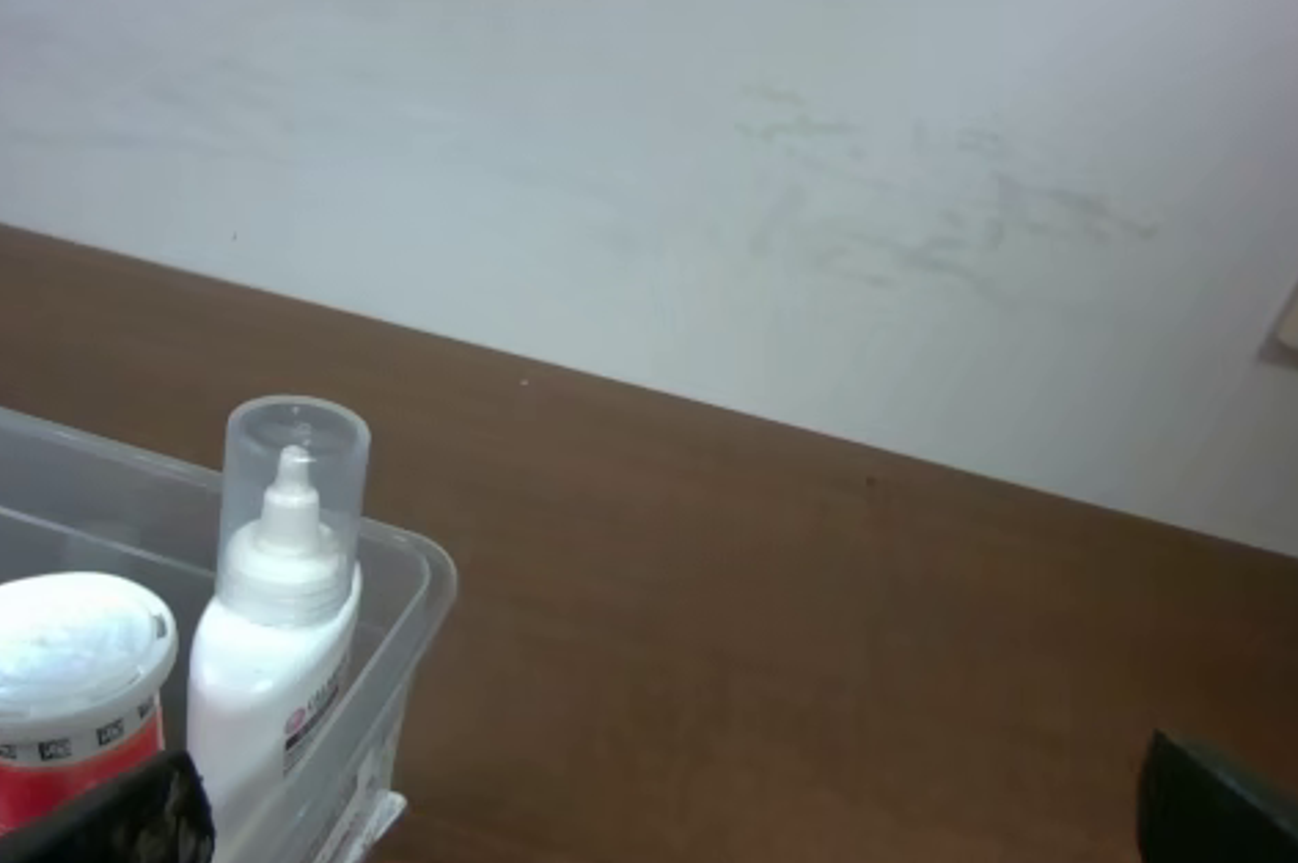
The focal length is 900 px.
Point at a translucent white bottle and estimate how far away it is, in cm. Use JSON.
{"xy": [270, 671], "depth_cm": 18.7}
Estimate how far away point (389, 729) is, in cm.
22.7
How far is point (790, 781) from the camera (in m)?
0.336
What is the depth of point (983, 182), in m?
0.534
